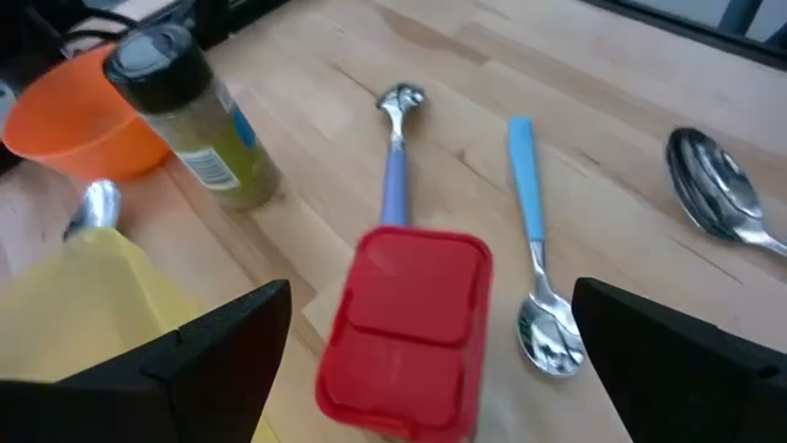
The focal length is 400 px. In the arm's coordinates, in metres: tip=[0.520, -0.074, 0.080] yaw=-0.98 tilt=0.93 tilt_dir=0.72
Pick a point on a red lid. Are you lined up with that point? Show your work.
Red lid: at (400, 367)
Going straight down, the gripper lands at: (438, 313)
Error right in the picture ≈ -0.012 m
Error up in the picture ≈ -0.016 m
Picture right, in the arm's axes = (cos(yaw), sin(yaw)) = (cos(-0.98), sin(-0.98)) = (0.557, -0.830)
Picture up, in the arm's axes = (-sin(yaw), cos(yaw)) = (0.830, 0.557)
Move = error right × picture right + error up × picture up = -0.012 × (0.557, -0.830) + (-0.016) × (0.830, 0.557) = (-0.020, 0.001) m
Goal = tip + move = (0.520, -0.074) + (-0.020, 0.001) = (0.500, -0.073) m
Length of the move = √((-0.020)² + 0.001²) = 0.02002 m
Lined up (within 0.02 m)? 0.02002 ≥ 0.02, so no
